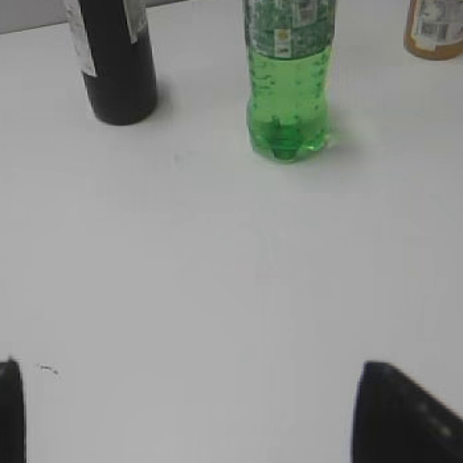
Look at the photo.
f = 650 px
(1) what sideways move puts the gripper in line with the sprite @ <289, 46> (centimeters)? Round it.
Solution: 7 cm to the right
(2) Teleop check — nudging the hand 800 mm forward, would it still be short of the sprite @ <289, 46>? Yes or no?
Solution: No
